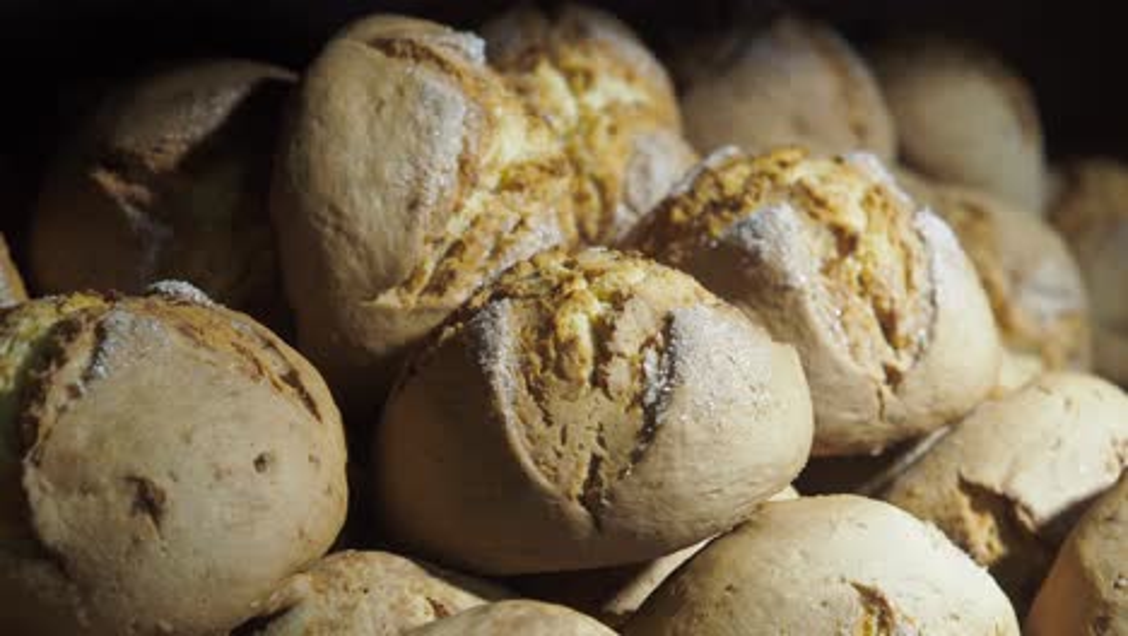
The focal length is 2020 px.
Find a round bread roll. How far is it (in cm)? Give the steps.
Location: (586, 422)
Edges: (374, 461), (803, 379)
Size in pixels = sqrt((803 - 374)^2 + (461 - 379)^2) = 437 px
Real size: about 10.5 cm
Depth = focal length * real size / size in pixels = 2020 * 10.5 / 437 = 48.5 cm
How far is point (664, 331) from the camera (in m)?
0.490
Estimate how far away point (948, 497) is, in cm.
56.7
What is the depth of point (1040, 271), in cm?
71.1
